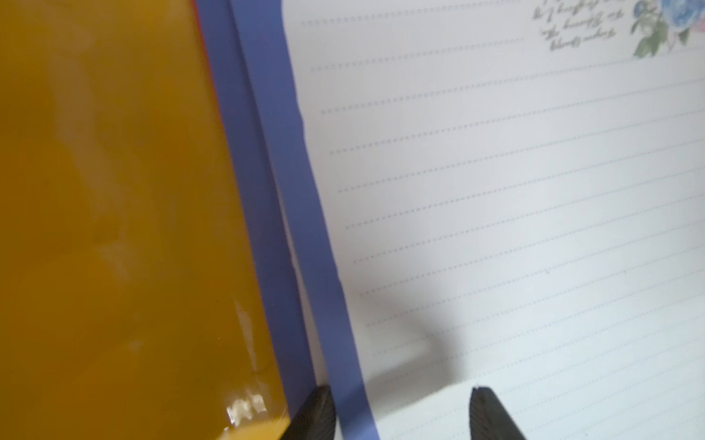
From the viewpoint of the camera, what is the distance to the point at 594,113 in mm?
88

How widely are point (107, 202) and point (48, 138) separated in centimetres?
1.5

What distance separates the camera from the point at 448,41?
0.079 meters

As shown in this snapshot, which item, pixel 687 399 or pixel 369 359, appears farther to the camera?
pixel 687 399

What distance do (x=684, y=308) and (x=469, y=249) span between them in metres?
0.099

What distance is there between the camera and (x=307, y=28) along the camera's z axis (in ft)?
0.252

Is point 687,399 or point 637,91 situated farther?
point 687,399

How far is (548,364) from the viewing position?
10.4 cm

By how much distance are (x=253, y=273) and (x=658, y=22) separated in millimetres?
138

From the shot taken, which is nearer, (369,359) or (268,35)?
(268,35)

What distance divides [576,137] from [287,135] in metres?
0.083

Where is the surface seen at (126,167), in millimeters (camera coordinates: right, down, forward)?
(-50, -11, 81)

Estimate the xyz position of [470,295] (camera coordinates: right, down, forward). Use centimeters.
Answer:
(3.7, 2.2, 9.5)

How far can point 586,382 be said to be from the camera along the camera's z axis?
0.108 m

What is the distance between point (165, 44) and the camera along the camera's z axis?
0.076m

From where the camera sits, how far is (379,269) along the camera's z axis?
0.299 ft

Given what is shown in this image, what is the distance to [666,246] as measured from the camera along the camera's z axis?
0.102 m

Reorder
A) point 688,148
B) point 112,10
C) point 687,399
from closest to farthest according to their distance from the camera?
point 112,10 → point 688,148 → point 687,399

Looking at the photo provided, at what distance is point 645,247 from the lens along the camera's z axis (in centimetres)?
10.0

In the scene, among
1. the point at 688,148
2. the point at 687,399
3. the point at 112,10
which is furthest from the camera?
the point at 687,399

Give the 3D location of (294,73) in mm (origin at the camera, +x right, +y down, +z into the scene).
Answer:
(-13, -32, 79)

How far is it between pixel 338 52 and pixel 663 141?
10.9 cm

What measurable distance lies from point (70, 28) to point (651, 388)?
207 millimetres
